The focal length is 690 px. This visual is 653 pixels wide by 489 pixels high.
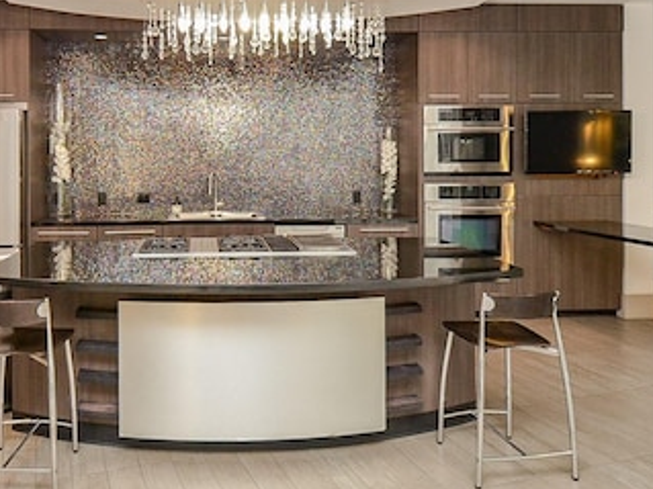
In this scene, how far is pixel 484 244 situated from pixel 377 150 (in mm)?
1246

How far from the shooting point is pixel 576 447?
3.35 meters

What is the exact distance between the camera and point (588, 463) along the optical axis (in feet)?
11.3

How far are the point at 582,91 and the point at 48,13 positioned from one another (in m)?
4.63

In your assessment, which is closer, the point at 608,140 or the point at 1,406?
the point at 1,406

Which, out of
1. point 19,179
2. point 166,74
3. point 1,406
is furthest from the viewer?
point 166,74

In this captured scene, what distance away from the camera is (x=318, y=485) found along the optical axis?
302cm

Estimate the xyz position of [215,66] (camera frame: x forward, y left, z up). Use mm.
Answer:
(6034, 1007, 1621)

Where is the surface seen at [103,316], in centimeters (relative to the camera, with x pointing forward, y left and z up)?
(326, 109, -35)

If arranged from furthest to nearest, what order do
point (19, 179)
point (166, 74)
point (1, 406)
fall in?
point (166, 74) → point (19, 179) → point (1, 406)

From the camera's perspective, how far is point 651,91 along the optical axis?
642cm

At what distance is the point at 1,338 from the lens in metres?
2.91

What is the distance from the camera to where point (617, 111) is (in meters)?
6.29

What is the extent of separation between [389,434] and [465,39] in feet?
12.4

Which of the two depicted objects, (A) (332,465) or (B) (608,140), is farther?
(B) (608,140)

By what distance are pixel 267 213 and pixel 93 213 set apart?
61.8 inches

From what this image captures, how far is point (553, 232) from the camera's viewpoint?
633cm

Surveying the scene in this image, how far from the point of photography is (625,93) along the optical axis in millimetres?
6396

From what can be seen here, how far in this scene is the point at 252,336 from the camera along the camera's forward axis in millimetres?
3179

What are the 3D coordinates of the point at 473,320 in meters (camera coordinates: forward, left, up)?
(3.66, -0.72, -0.37)

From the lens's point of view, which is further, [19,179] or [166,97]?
[166,97]

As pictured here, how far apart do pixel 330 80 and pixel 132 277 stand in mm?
3850

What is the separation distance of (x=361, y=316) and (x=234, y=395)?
0.70 metres
